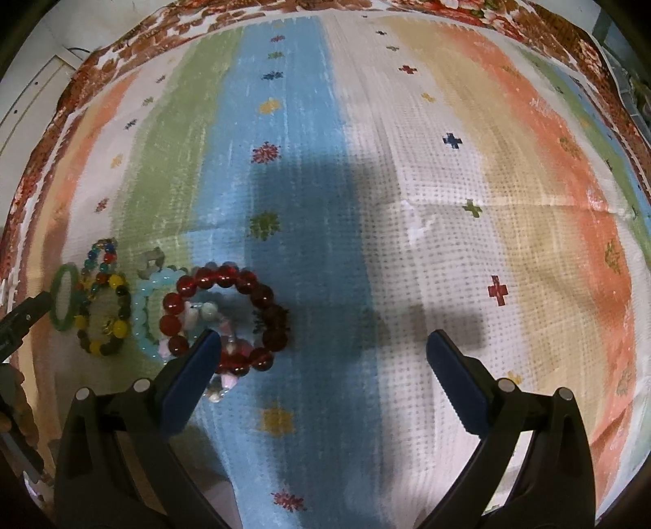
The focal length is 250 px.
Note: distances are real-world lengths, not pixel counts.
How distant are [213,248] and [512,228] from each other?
0.683 feet

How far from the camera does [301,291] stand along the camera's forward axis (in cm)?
14.0

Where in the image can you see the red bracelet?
[228,313]

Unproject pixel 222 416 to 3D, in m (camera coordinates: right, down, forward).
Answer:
(-0.062, 0.092, 0.122)

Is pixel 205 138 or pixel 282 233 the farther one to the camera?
pixel 205 138

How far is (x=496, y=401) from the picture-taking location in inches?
2.21

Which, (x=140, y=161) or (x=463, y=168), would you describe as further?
(x=140, y=161)

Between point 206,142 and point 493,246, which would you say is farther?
point 206,142

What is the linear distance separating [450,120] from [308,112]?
0.122 meters

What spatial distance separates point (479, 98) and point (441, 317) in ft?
0.754

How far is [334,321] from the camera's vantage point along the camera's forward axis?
13.4 cm

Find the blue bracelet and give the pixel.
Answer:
(149, 313)

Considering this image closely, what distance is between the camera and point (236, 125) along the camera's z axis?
18.4 cm

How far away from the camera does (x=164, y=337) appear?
13.6 centimetres

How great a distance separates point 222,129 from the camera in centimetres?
18.5

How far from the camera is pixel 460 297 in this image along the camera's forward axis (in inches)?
5.16

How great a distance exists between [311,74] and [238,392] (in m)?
0.278

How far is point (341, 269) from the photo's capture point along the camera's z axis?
0.465 feet

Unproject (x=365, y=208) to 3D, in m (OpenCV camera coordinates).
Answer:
(0.025, -0.034, 0.151)
